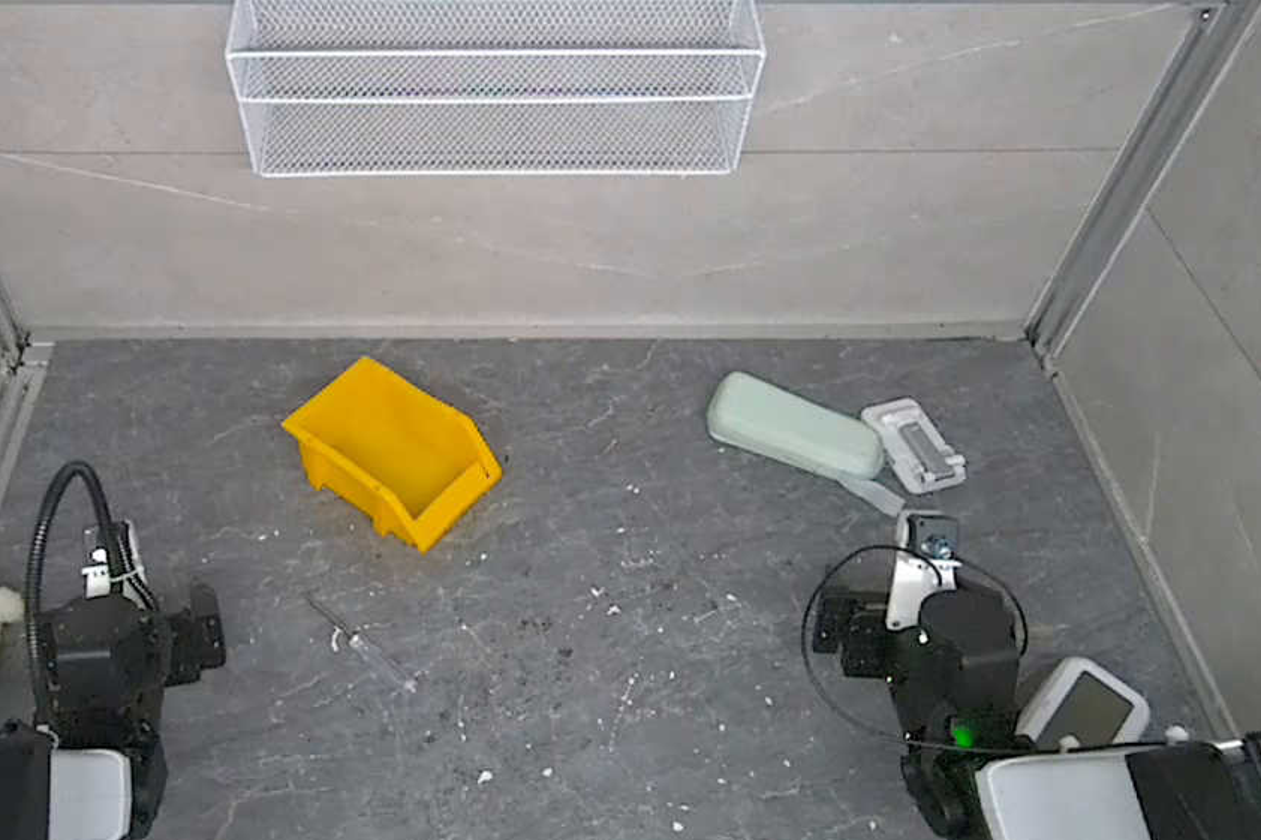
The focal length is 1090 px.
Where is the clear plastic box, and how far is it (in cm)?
(923, 457), 111.0 cm
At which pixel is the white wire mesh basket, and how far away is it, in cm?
(312, 93), 95.8 cm
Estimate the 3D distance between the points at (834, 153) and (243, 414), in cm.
66.6
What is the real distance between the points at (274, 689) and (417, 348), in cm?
42.9
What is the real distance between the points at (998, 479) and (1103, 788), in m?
0.584
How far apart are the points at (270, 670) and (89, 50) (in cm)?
59.2
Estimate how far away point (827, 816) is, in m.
0.890
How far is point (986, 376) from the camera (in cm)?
120.9
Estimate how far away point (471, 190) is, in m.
1.132
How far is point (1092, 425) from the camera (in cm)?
121.8
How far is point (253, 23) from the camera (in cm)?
94.3
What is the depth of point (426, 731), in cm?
93.5
